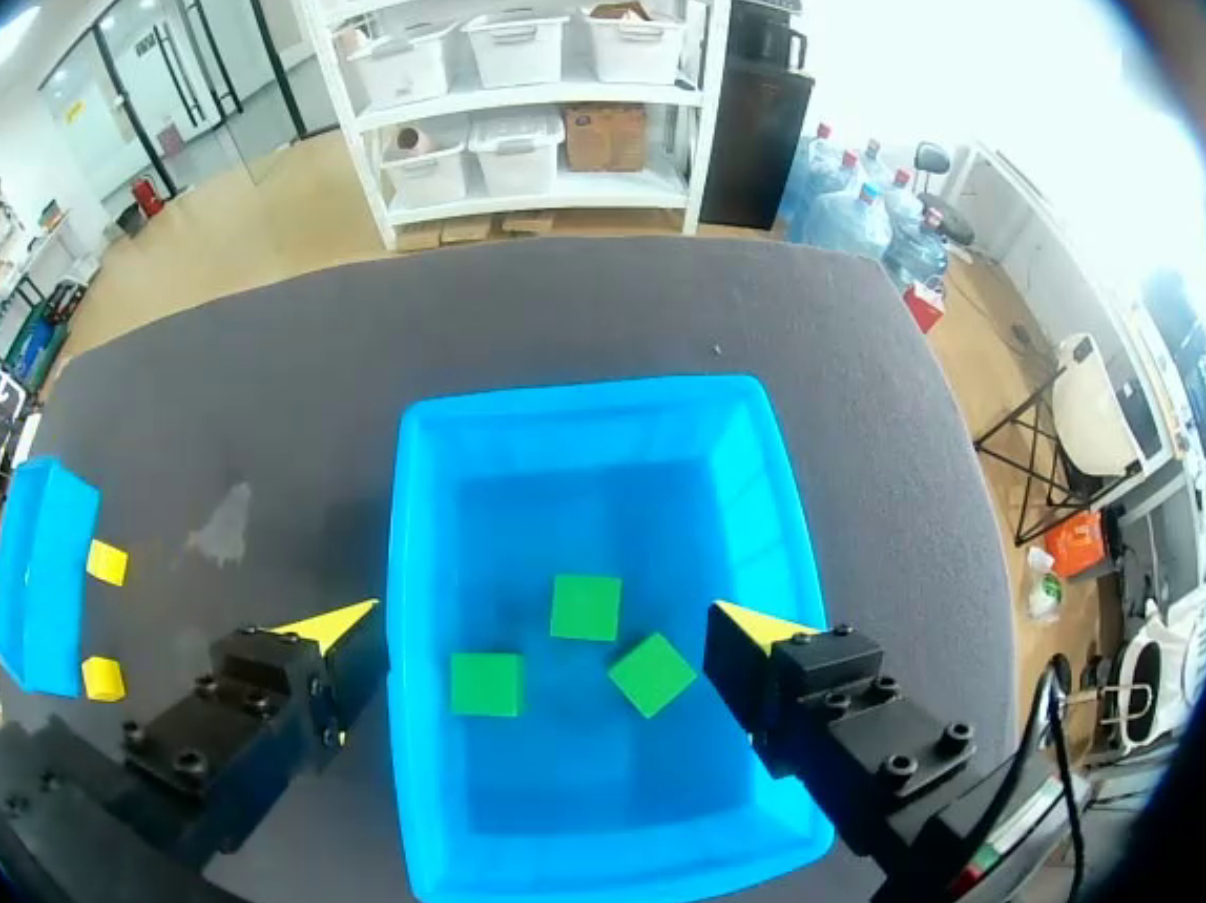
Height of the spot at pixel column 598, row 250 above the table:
0 mm
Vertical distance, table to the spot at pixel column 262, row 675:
171 mm
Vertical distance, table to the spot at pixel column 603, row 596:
36 mm
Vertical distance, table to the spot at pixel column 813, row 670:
158 mm
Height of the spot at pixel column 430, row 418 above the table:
72 mm
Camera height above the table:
236 mm
